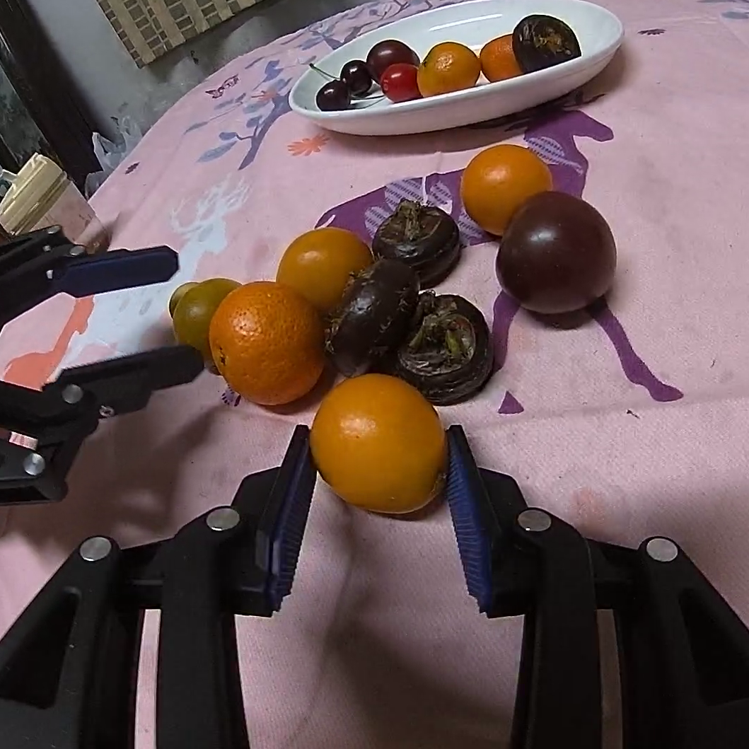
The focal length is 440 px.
Q1. With a gradient filter shading the lower part of the frame, which of the orange fruit at pixel [379, 451] or the wrinkled passion fruit at pixel [419, 234] receives heavier shading?
(A) the wrinkled passion fruit
(B) the orange fruit
A1. B

Q2. First claim: the orange fruit at pixel [379, 451] is not nearer the camera than the wrinkled passion fruit at pixel [419, 234]. Second claim: the wrinkled passion fruit at pixel [419, 234] is not nearer the camera than the orange fruit at pixel [379, 451]. Which is mistaken, the first claim or the second claim?
(A) the second claim
(B) the first claim
A2. B

